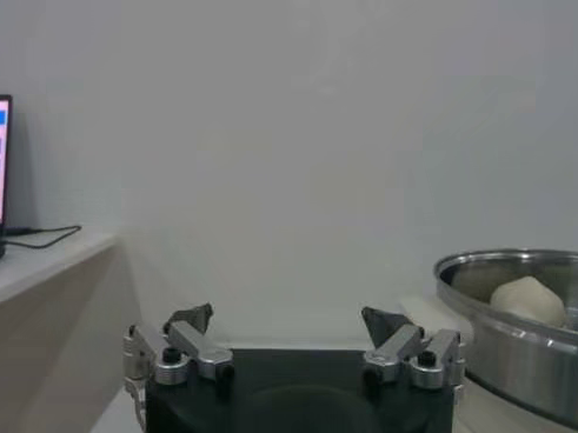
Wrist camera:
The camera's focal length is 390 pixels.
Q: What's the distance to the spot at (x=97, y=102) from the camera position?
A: 67.3 centimeters.
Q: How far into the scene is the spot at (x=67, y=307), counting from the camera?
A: 73.5 centimeters.
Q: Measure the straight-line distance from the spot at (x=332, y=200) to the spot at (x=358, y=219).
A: 5.7 centimeters.
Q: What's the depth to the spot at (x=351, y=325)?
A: 72.1 centimeters.
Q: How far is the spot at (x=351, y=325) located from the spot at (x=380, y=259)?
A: 13.5 centimeters.
